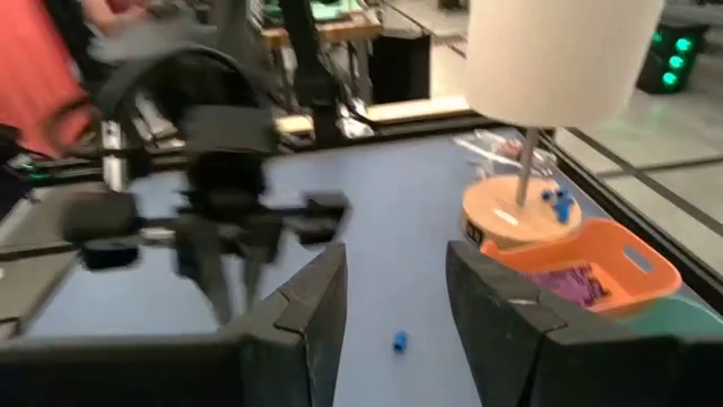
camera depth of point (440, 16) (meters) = 4.565
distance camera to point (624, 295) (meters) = 0.364
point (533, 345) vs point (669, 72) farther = point (669, 72)
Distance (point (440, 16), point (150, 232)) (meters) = 5.047
